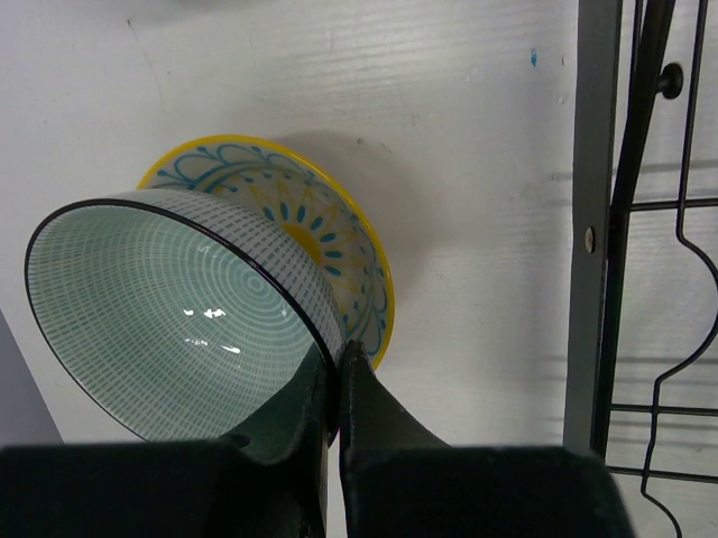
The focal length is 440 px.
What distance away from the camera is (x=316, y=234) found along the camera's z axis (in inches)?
8.36

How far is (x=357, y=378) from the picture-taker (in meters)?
0.105

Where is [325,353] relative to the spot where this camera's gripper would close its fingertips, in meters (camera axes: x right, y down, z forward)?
(-0.003, -0.002, -0.028)

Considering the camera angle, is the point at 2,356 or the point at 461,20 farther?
the point at 2,356

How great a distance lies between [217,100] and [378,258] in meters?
0.117

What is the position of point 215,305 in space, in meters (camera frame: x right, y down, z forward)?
(-0.060, 0.013, 0.175)

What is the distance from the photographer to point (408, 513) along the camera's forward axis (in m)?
0.031

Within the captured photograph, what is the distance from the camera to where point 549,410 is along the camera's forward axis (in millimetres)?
227

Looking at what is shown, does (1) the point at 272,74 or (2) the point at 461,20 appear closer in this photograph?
(2) the point at 461,20

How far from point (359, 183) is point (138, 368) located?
12.2 centimetres

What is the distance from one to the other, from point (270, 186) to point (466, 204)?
0.295 feet

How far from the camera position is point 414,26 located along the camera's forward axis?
17.4 cm

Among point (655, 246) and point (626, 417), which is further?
point (626, 417)

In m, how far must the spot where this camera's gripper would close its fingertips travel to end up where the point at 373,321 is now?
0.038

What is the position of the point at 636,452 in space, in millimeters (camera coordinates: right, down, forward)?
(138, 92, 221)

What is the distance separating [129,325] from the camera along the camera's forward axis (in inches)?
6.48

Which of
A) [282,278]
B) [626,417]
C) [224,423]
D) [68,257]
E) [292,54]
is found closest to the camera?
[282,278]

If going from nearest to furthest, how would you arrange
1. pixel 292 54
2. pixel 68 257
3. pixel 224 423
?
pixel 68 257 < pixel 224 423 < pixel 292 54

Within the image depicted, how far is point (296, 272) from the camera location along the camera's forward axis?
12.3 cm

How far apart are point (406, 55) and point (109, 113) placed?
0.159 meters

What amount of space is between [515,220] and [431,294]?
0.177ft

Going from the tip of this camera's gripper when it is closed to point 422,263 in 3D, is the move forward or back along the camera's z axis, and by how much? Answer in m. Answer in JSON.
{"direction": "forward", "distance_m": 0.065}

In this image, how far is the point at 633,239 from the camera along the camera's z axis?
18.3 cm

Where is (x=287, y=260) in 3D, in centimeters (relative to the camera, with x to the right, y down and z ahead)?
(-2.2, -0.3, 12.3)

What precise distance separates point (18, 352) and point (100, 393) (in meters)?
0.269

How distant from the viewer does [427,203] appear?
20.1 cm

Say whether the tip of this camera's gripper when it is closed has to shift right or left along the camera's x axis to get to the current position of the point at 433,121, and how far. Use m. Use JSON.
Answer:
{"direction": "right", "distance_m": 0.037}
